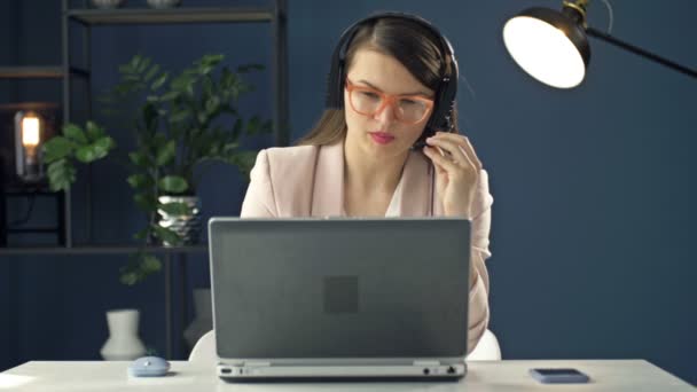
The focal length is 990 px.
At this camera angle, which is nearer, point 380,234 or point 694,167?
point 380,234

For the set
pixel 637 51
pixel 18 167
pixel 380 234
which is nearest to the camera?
pixel 380 234

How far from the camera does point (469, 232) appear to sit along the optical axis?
1.44 metres

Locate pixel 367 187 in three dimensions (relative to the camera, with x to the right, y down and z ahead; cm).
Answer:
(4, -2, 229)

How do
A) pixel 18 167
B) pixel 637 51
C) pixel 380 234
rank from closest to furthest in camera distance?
pixel 380 234
pixel 637 51
pixel 18 167

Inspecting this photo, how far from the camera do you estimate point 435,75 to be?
2.05m

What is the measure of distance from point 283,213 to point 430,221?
77cm

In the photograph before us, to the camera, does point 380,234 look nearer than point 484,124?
Yes

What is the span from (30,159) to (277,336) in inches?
83.2

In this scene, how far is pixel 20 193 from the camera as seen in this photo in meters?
3.33

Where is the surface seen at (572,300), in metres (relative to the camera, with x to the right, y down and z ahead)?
(0.82, 0.38, 3.62)

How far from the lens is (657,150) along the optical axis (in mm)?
3596

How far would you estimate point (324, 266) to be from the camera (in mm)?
1438

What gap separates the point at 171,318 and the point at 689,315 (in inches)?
73.3

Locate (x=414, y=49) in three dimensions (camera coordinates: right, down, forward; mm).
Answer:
(135, -299, 2029)

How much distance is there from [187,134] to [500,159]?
1.14 m

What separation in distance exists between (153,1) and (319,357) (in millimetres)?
2142

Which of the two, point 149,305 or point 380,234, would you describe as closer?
point 380,234

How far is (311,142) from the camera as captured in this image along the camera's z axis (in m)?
2.30

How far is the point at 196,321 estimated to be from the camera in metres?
3.44

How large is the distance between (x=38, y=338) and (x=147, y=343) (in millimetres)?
404

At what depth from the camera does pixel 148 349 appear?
342 cm

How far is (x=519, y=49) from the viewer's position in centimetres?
219
